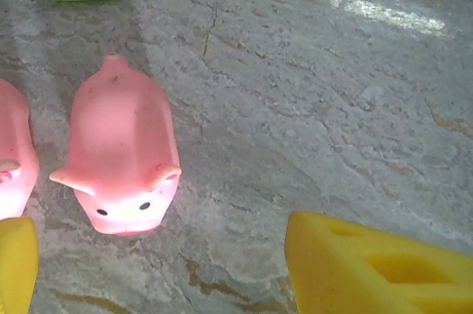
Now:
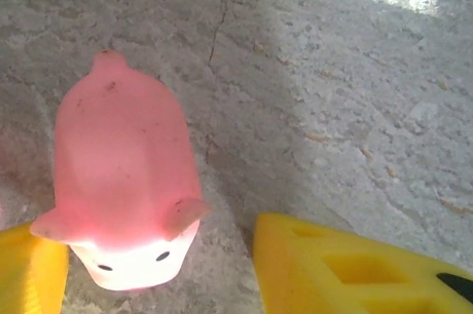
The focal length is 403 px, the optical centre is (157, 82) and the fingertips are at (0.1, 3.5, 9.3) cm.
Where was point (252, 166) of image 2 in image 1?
[237, 137]
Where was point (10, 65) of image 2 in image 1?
[47, 61]
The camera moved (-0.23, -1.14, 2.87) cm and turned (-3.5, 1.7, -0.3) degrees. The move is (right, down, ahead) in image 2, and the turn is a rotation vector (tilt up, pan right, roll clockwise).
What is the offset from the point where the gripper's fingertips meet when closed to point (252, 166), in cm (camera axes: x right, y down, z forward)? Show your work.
Same point in image 1: (237, 137)
Lens distortion: small
With the camera's turn undone = (237, 137) rotated by (3.5, -1.7, 0.3) degrees = (224, 112)
Parallax in y = 112 - 166 = -54 px
Pixels from centre = 112 - 82 = 30 px
Depth = (focal length * move down - pixels from centre * move ahead) / parallax = (403 * (-1.14) - 30 * 2.87) / (-54) = (-459.42 - 86.1) / (-54) = -545.52 / (-54) = 10.1 cm
Right of the camera = (x - centre x) * depth / focal length = (252 - 157) * 10.1 / 403 = 2.4 cm
Down from the camera = (y - centre y) * depth / focal length = (166 - 82) * 10.1 / 403 = 2.1 cm
From the fingertips = (right, down, depth) - fingertips = (2.4, 2.1, 10.1) - (0.1, 3.5, 9.3) = (2.3, -1.4, 0.8) cm
Between the fingers? maybe
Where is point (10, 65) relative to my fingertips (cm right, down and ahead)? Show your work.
Same point in image 1: (47, 61)
Lens distortion: small
With the camera's turn undone = (47, 61) rotated by (3.5, -1.7, 0.3) degrees = (34, 35)
Parallax in y = 35 - 65 = -30 px
Pixels from centre = 35 - 82 = -47 px
Depth = (focal length * move down - pixels from centre * move ahead) / parallax = (403 * (-1.14) - (-47) * 2.87) / (-30) = (-459.42 - (-134.89)) / (-30) = -324.53 / (-30) = 10.8 cm
Right of the camera = (x - centre x) * depth / focal length = (10 - 157) * 10.8 / 403 = -3.9 cm
Down from the camera = (y - centre y) * depth / focal length = (65 - 82) * 10.8 / 403 = -0.5 cm
From the fingertips = (right, down, depth) - fingertips = (-3.9, -0.5, 10.8) - (0.1, 3.5, 9.3) = (-4.0, -4.0, 1.5) cm
Between the fingers? no
